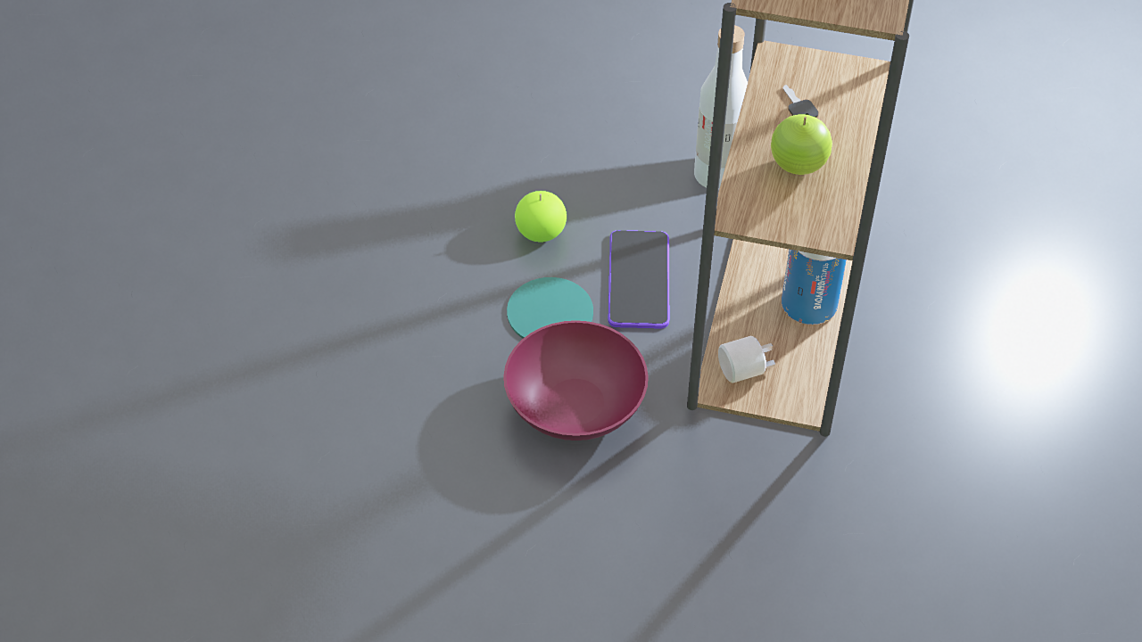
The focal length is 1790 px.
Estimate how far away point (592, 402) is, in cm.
201.0
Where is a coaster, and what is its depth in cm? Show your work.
Pixel: (547, 304)
Endpoints: (506, 314), (587, 294)
Span in the image = sqrt((587 - 506)^2 + (314 - 294)^2) = 83 px
Real span: about 9.9 cm
Depth = focal length * real span / span in the image = 1790 * 9.9 / 83 = 213.5 cm
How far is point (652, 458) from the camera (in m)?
1.967
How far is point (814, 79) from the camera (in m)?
1.919
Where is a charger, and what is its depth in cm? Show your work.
Pixel: (743, 358)
Endpoints: (720, 365), (769, 351)
Span in the image = sqrt((769 - 720)^2 + (365 - 351)^2) = 51 px
Real span: about 5.7 cm
Depth = focal length * real span / span in the image = 1790 * 5.7 / 51 = 200.1 cm
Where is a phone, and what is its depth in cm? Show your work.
Pixel: (639, 279)
Endpoints: (609, 279), (668, 279)
Span in the image = 668 - 609 = 59 px
Real span: about 7.0 cm
Depth = focal length * real span / span in the image = 1790 * 7.0 / 59 = 212.4 cm
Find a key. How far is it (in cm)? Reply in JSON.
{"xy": [799, 104], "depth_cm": 189.0}
